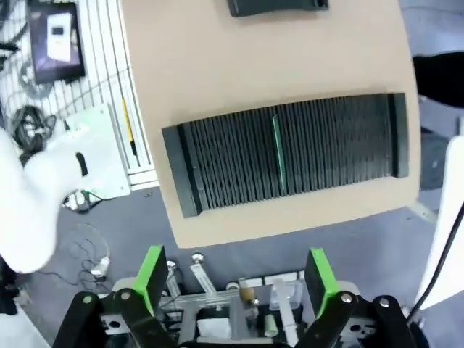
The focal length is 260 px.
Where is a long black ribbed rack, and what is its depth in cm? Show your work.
Position in the image: (276, 151)
Edges: (281, 104), (298, 193)
Apparent size = √((298 − 281)² + (193 − 104)²) = 91 px
True size ≈ 17.7 cm
Depth = focal length × true size / apparent size = 260 × 17.7 / 91 = 50.6 cm
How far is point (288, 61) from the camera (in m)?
0.451
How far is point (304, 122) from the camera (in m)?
0.464
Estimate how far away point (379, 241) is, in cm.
158.6
